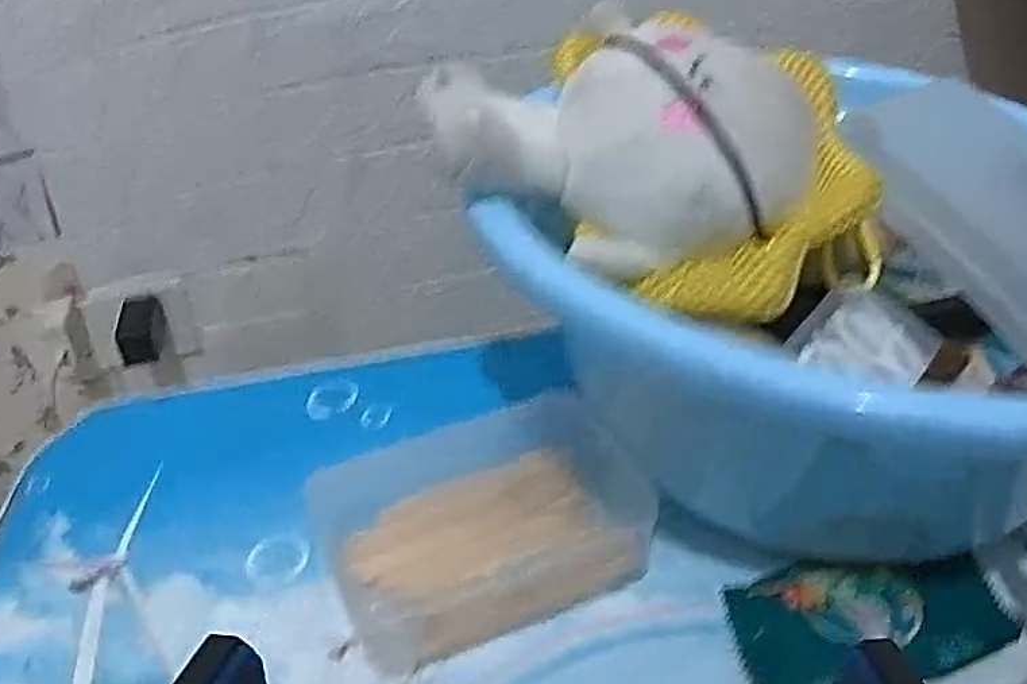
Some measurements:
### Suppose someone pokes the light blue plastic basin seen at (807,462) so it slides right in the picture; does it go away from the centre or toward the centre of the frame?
away from the centre

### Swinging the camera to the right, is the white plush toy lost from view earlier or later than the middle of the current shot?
later

